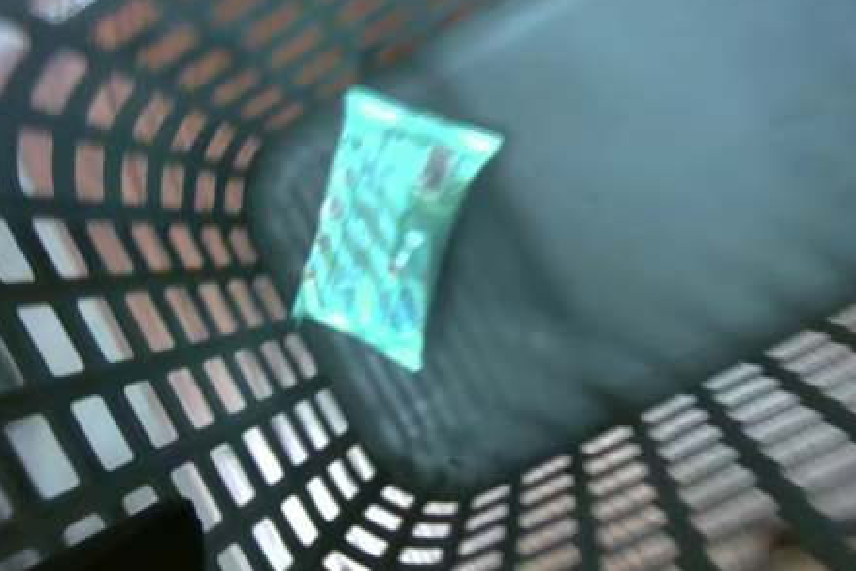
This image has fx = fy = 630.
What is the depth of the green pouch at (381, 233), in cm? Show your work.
Physical size ≈ 12.6 cm
Edge pixels: (346, 332), (425, 113)
Size in pixels = √((425 − 346)² + (332 − 113)²) = 233 px
Distance = focal length × physical size ÷ size in pixels = 630 × 12.6 ÷ 233 = 34.1 cm
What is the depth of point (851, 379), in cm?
26.0
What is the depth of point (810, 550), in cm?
18.2
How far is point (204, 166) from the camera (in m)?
0.317
